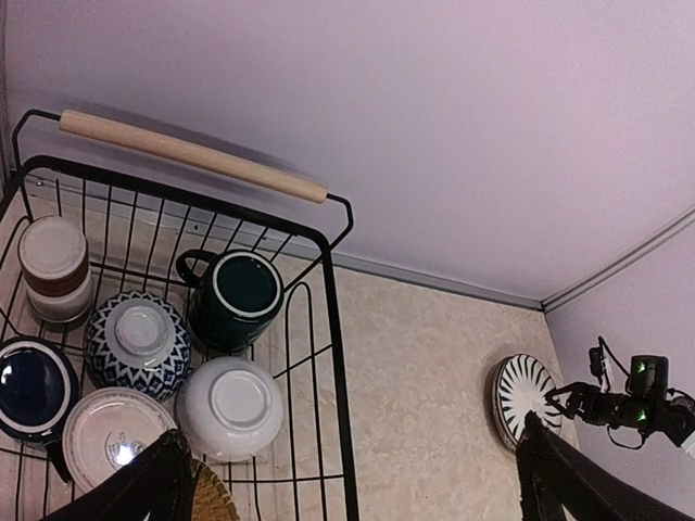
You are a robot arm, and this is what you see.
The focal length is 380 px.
Question: What's the depth to the spot at pixel (270, 328)?
a) 475 mm
b) 235 mm
Answer: a)

Question: Could you estimate how far the spot at pixel (512, 303) is from the camera?
a) 556 mm
b) 1275 mm
c) 842 mm
Answer: c)

Question: For this image, is the spot at pixel (457, 355) less than 500 mm away from the camera?
a) Yes
b) No
Answer: b)

Question: What's the distance from my viewpoint to the spot at pixel (606, 258)?
a) 74 mm
b) 358 mm
c) 163 mm
d) 785 mm
Answer: d)

Question: Does the camera see the spot at pixel (150, 385) from a shorter distance than the spot at pixel (102, 281)?
a) Yes
b) No
Answer: a)

Question: Report the depth value at the spot at pixel (487, 251).
a) 676 mm
b) 3157 mm
c) 1461 mm
d) 313 mm
Answer: a)

